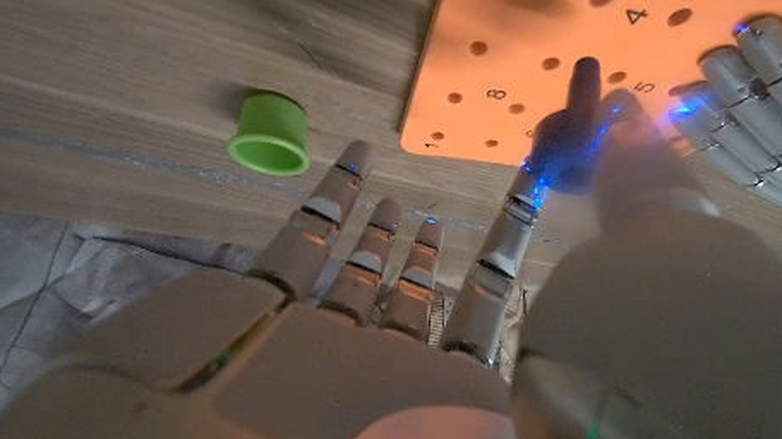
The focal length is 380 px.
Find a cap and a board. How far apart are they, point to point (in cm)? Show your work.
Cap: at (268, 131), depth ≈ 23.1 cm
Board: at (765, 2), depth ≈ 16.6 cm
Difference in the image plane ≈ 24.5 cm
Depth difference = 23.1 - 16.6 = 6.5 cm
Total distance = √(difference in the image plane² + depth difference²) = √(24.5² + 6.5²) = 25.3 cm
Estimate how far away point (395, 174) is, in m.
0.344
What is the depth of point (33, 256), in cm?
47.6
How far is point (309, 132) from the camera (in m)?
0.284
